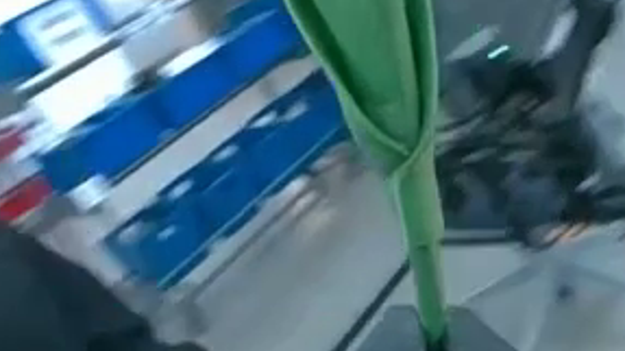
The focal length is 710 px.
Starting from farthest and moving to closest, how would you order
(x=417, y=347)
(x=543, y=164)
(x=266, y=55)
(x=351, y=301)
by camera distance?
(x=266, y=55)
(x=351, y=301)
(x=543, y=164)
(x=417, y=347)

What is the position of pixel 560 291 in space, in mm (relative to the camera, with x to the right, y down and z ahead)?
(785, 364, 2146)

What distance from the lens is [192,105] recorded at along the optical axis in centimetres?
342.7

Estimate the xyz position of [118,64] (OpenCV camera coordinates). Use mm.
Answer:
(-876, -503, 3323)

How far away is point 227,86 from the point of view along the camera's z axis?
3.546m

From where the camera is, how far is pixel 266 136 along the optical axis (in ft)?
12.088

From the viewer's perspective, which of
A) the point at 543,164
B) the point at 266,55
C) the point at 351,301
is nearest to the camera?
the point at 543,164

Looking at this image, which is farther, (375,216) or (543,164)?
(375,216)

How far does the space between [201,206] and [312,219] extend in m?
0.628

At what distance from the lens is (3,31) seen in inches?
115.06

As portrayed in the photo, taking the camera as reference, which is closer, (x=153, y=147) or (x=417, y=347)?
(x=417, y=347)

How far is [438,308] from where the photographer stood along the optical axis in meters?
0.098

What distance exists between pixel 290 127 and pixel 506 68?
2902 mm

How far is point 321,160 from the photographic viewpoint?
3.889m

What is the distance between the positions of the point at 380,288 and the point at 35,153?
1.593 metres

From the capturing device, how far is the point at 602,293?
204.1 centimetres

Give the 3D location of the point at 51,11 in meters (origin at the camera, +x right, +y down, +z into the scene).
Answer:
(-1.052, -0.659, 2.977)

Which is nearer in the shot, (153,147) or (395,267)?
(395,267)

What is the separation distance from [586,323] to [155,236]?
2050 millimetres

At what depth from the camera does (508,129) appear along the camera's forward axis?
88.6 centimetres

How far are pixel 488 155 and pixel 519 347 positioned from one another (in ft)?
4.257

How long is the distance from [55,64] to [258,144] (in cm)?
106.5

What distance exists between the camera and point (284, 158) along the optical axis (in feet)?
12.223
